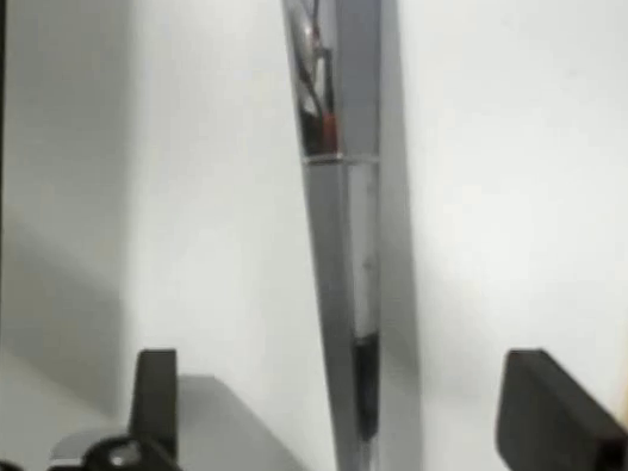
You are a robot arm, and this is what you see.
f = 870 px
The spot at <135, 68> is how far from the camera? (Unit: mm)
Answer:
159mm
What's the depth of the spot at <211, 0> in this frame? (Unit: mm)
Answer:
160mm
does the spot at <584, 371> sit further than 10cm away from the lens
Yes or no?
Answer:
Yes
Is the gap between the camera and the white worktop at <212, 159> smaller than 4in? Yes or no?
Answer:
No
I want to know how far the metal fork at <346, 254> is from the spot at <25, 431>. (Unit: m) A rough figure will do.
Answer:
0.07m
